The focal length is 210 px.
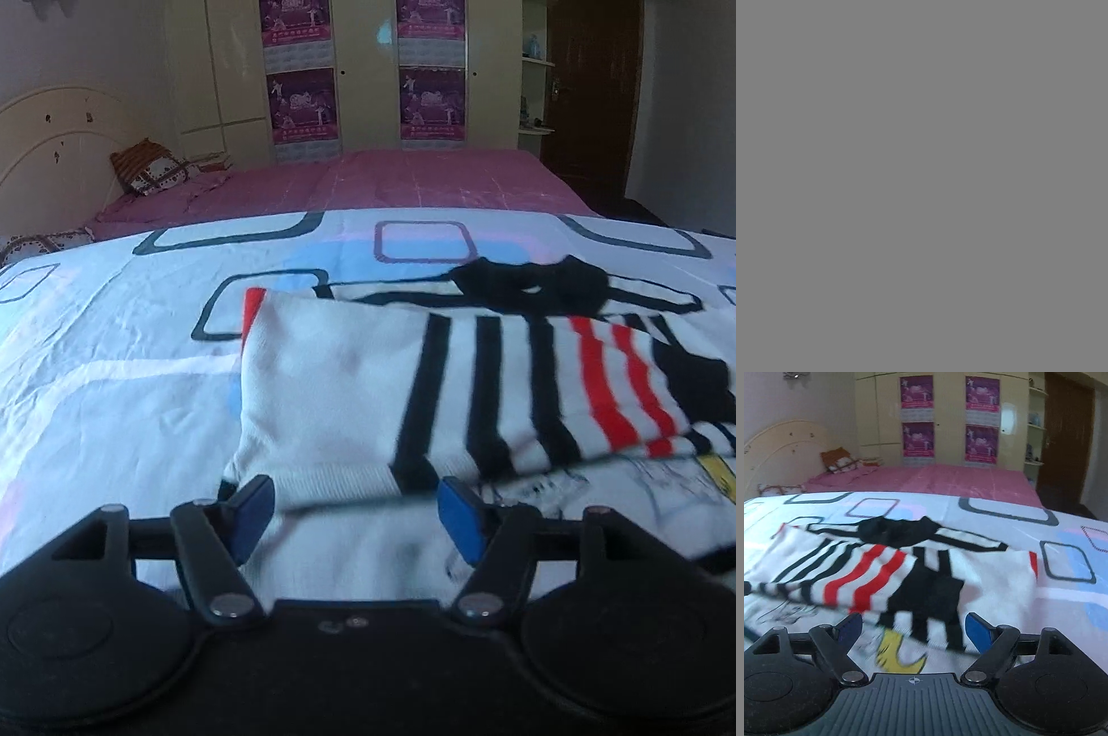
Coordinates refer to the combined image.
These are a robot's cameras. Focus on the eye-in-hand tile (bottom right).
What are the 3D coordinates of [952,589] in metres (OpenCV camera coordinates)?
(0.031, 0.041, 0.234)

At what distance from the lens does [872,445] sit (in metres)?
2.223

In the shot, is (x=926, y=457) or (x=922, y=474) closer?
(x=922, y=474)

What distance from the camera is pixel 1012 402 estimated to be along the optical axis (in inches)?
65.38

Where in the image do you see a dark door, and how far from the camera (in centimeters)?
[1066, 441], 204.5 centimeters

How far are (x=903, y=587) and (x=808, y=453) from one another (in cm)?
176.1

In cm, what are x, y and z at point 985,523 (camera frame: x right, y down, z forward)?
(11.3, -5.9, 38.4)

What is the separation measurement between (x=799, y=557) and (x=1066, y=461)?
3.183m

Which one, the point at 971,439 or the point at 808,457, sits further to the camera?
the point at 971,439

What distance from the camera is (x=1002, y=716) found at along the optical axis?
0.038 m

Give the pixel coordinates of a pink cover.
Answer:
(929,481)

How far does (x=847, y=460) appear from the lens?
1.744 meters

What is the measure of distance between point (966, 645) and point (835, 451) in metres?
2.072

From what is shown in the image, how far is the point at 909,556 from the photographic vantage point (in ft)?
0.901

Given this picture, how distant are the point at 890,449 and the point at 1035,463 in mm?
1797

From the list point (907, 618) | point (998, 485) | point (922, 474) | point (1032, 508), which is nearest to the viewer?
point (907, 618)

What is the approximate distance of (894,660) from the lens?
16.8cm

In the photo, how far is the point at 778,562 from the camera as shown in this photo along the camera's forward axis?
0.274 m

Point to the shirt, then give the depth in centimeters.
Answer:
(929,590), 23.1 centimeters

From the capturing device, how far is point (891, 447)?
2.218 metres
